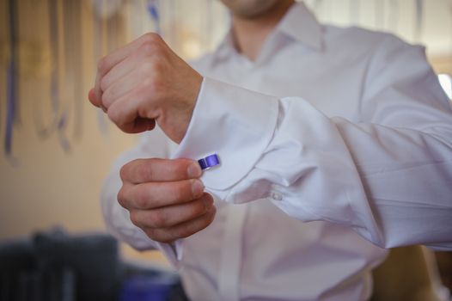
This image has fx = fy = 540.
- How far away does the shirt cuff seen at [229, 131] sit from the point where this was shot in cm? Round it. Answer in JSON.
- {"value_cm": 54}
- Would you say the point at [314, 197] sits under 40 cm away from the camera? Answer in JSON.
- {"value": false}
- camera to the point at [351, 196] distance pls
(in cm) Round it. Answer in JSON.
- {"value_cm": 54}
